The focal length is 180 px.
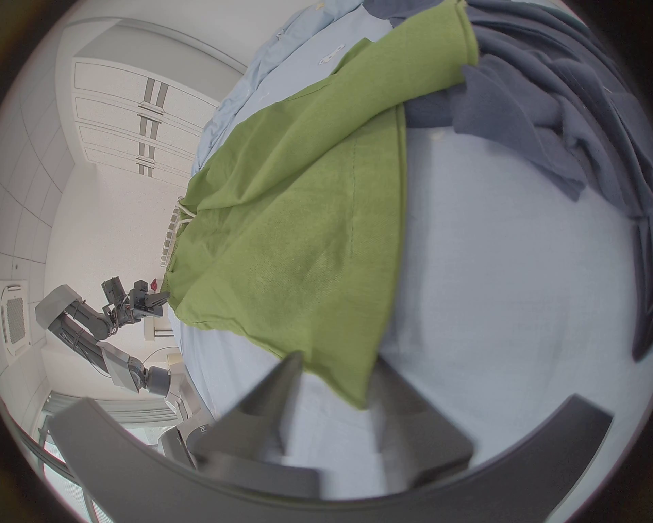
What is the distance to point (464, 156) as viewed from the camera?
0.203 ft

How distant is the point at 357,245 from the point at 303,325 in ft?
0.17

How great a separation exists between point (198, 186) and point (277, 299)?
11.50 inches

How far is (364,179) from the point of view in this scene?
3.04 inches

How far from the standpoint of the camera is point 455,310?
2.37 inches

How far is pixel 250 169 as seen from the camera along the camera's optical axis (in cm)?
16.3

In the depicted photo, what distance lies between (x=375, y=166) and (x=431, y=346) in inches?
3.29

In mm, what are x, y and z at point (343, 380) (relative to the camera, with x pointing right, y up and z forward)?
(8, -55, 73)

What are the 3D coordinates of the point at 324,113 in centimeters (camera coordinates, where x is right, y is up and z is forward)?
(-0.1, 7.9, 7.7)

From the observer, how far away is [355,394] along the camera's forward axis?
0.228 ft

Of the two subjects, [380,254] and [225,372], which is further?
[225,372]

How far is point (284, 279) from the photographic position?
95 mm

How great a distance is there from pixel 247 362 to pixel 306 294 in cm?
12.1

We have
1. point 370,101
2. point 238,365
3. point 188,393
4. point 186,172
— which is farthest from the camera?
point 186,172

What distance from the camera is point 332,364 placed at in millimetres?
77

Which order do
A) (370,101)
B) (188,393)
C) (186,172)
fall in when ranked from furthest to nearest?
(186,172)
(188,393)
(370,101)

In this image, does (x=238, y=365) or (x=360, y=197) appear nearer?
(x=360, y=197)

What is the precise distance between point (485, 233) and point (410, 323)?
0.05 metres

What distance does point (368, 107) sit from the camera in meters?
0.07

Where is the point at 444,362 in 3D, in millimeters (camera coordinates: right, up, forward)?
(49, -41, 58)

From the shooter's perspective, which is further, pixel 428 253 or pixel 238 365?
pixel 238 365

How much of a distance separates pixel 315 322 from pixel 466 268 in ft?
0.24

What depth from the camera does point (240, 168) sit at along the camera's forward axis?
0.538ft
